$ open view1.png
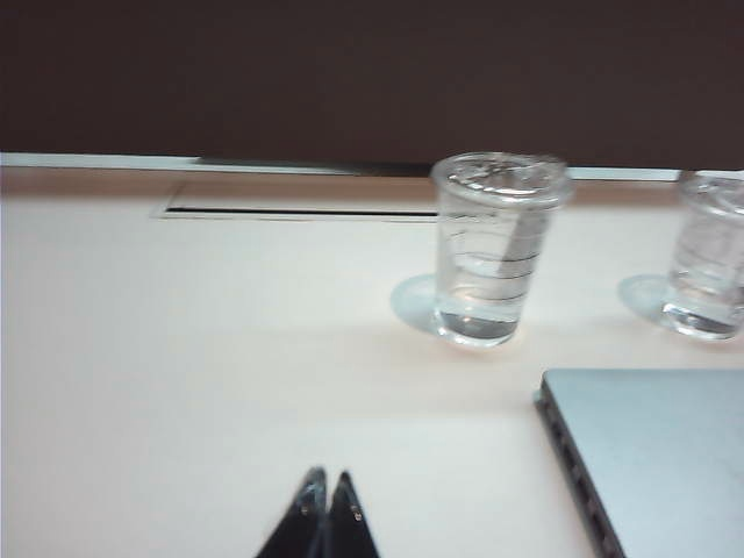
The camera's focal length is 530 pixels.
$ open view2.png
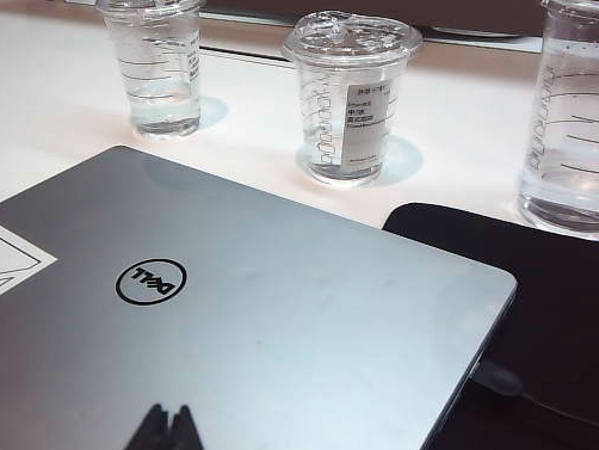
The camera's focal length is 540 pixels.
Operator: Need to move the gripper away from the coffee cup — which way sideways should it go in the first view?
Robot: Left.
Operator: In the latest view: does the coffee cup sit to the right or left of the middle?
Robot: Left.
